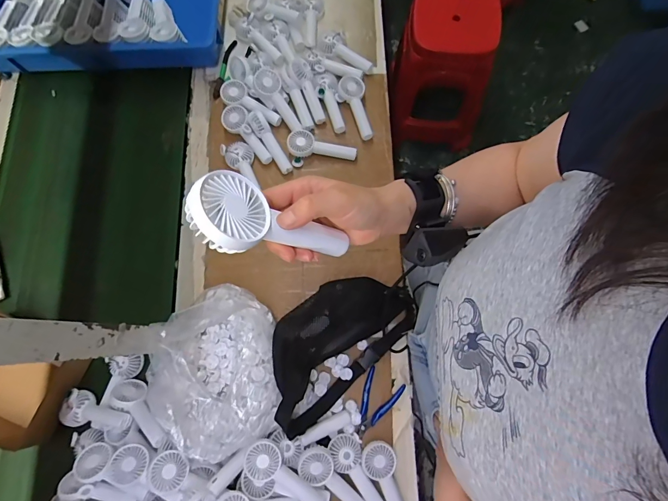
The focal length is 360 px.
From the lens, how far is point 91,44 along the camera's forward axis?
29.51 inches

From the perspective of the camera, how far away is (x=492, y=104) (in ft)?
5.11

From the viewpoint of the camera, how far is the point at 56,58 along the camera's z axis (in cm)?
77.8

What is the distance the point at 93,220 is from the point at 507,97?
1633 mm

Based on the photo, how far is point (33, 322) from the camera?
13.36 inches

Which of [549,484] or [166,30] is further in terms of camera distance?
[166,30]

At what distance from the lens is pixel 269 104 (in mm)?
764

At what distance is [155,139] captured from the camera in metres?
0.82

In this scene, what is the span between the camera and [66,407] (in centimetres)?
63.2

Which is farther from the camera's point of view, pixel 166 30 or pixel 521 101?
pixel 521 101

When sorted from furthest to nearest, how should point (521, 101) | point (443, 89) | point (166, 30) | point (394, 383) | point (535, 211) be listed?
point (521, 101)
point (443, 89)
point (166, 30)
point (394, 383)
point (535, 211)

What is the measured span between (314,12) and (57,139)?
65.6 cm

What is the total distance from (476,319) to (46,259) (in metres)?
0.88

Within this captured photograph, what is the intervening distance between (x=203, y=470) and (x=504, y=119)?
1.63 m

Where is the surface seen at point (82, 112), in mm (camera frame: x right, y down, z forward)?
(-581, -318, 833)

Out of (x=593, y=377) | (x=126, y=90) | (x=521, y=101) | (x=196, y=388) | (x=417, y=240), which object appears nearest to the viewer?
(x=593, y=377)

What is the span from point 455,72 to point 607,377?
1159 millimetres

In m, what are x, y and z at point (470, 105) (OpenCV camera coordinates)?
(0.487, -0.515, 1.281)

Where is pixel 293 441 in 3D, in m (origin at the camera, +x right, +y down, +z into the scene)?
(-0.067, 0.316, 0.594)

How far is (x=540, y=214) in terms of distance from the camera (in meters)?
0.24

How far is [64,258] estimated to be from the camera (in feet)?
2.57

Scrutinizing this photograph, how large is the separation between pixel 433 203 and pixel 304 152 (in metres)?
0.46

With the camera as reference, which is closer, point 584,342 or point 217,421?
point 584,342
